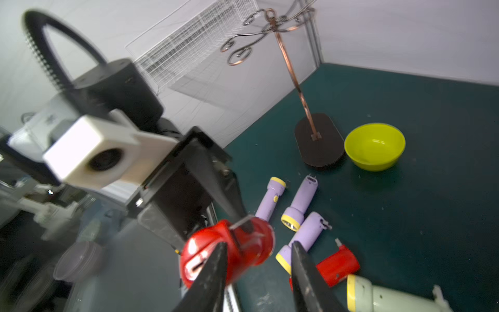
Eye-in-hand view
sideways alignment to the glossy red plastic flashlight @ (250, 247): left 4 millimetres
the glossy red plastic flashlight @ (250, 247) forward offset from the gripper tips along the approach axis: 14 millimetres
